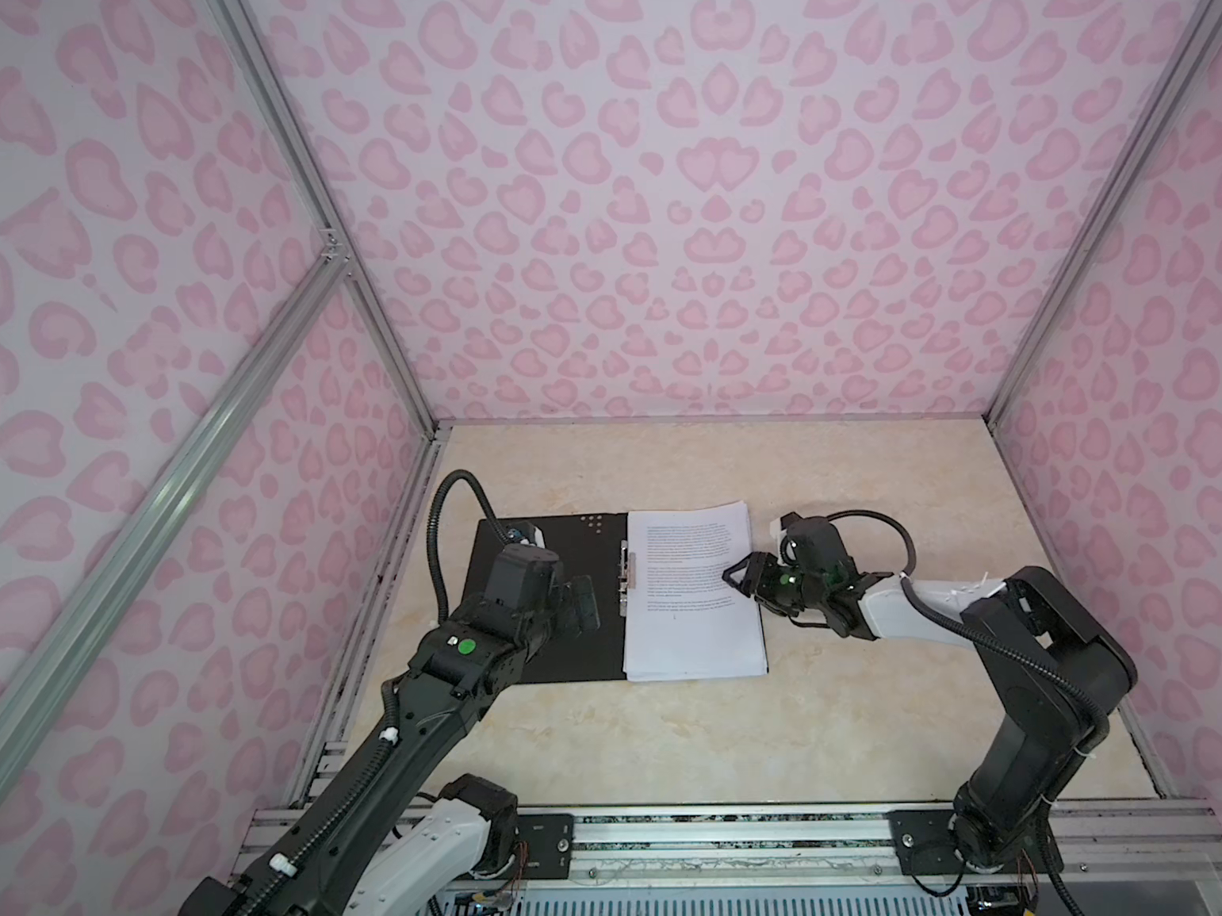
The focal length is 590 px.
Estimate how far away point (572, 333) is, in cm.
111.5
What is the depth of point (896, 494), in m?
1.108
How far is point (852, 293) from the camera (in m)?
1.050
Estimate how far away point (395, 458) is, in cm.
115.9
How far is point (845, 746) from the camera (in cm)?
83.0
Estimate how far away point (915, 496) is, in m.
1.109
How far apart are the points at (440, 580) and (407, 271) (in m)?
0.657
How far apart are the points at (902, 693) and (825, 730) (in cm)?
13.3
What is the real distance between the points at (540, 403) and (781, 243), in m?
0.577
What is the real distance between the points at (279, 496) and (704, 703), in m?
0.676
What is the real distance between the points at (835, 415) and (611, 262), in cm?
56.6
